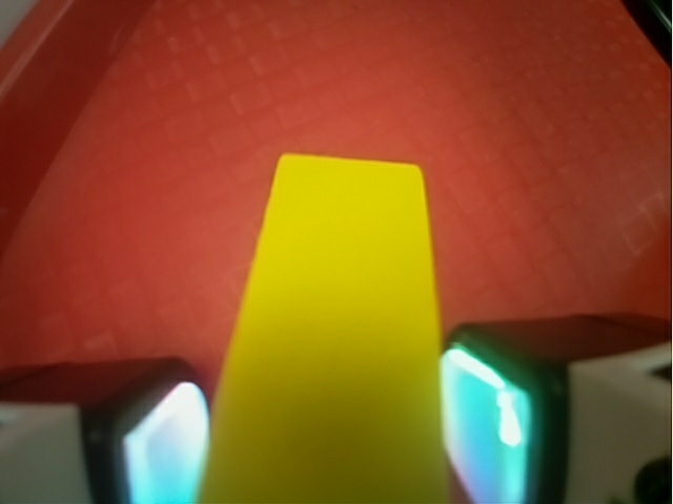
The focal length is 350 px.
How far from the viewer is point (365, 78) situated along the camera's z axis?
0.284 feet

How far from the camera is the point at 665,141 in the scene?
84mm

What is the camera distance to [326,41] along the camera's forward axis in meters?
0.09

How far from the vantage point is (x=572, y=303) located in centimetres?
7.6

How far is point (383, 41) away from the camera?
0.09 meters
